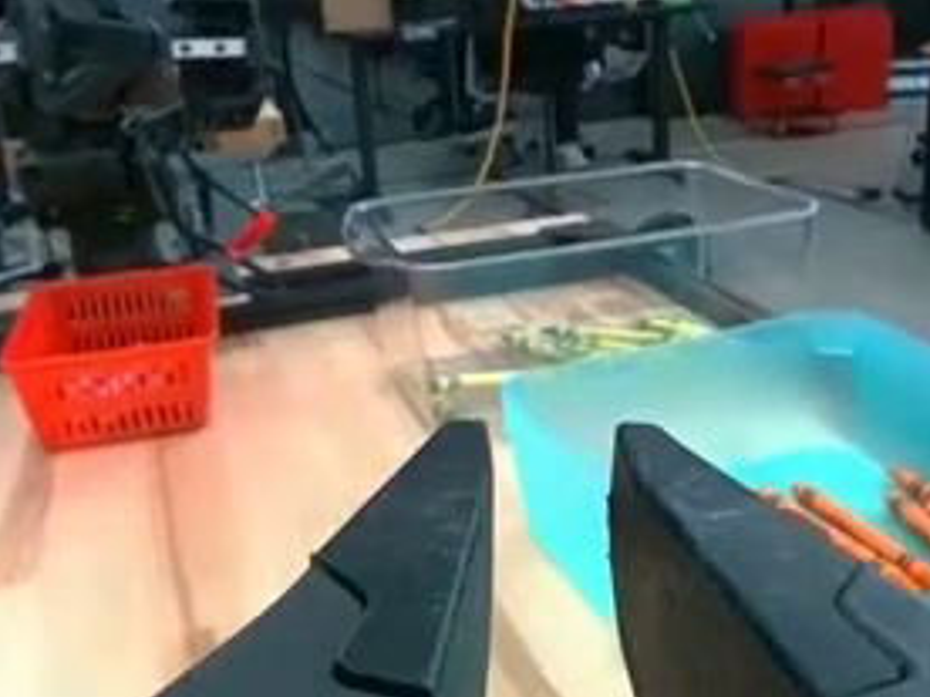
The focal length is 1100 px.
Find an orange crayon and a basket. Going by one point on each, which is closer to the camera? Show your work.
Orange crayon: at (914, 510), depth ≈ 45.8 cm
Basket: at (106, 361), depth ≈ 57.3 cm
Depths: 45.8 < 57.3
Closer: orange crayon
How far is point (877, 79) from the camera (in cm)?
553.5
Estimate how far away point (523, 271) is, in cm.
80.6
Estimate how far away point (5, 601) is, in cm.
44.9
